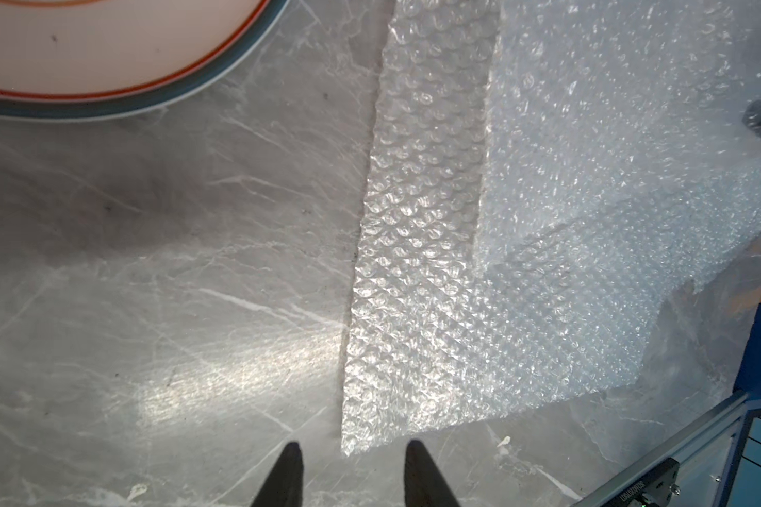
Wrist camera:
Input: Shift needed to aim at the round cream sprig-marked ceramic plate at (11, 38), excluding any forward motion?
A: right by 9.8 centimetres, then down by 9.7 centimetres
B: right by 9.8 centimetres, then up by 9.7 centimetres
C: left by 9.8 centimetres, then down by 9.7 centimetres
D: left by 9.8 centimetres, then up by 9.7 centimetres
Output: D
Input: In a straight line, how far is the bubble wrap sheet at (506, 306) from the fingertips?
A: 3.6 centimetres
B: 1.6 centimetres
C: 7.8 centimetres
D: 17.1 centimetres
Output: D
Input: What distance along the pointing axis separates the jaws from the round cream sprig-marked ceramic plate?
A: 5.3 centimetres
B: 7.5 centimetres
Output: A
